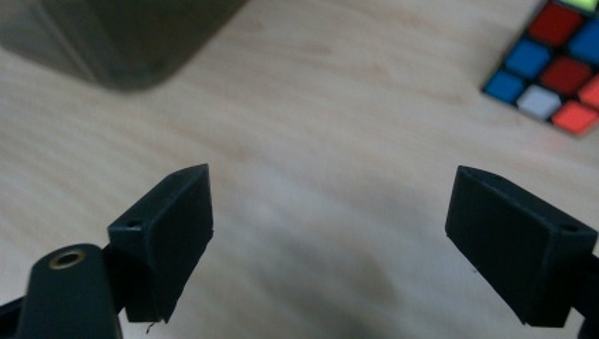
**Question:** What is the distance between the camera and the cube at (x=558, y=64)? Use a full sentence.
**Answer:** From the lens, the cube at (x=558, y=64) is about 6 inches away.

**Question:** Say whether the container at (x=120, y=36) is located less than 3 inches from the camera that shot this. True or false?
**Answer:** false

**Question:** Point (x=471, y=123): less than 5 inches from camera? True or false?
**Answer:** false

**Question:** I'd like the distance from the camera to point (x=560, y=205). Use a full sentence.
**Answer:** By my estimate, point (x=560, y=205) is 6 inches from the camera.

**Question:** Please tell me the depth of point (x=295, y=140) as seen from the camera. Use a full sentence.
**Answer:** The range from the camera to point (x=295, y=140) is 6 inches.

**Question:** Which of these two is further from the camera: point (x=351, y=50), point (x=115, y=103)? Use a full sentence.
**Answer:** Between point (x=351, y=50) and point (x=115, y=103), the greater distance from the camera belongs to point (x=351, y=50).

